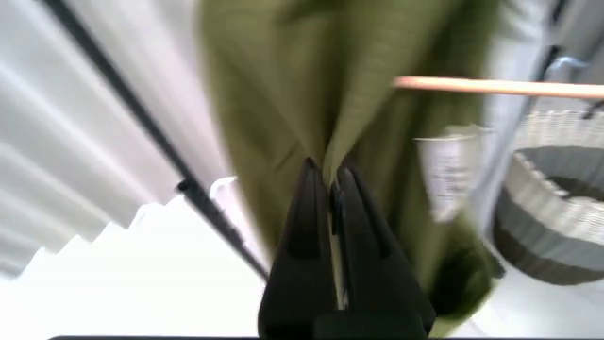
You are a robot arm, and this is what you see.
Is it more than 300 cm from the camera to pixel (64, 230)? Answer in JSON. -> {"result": false}
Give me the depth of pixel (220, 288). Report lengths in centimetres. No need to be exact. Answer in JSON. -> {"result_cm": 121}
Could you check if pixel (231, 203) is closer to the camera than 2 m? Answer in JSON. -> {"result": true}
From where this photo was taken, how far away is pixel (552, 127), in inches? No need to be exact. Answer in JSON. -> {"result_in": 35}
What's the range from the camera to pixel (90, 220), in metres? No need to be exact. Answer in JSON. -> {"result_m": 1.38}
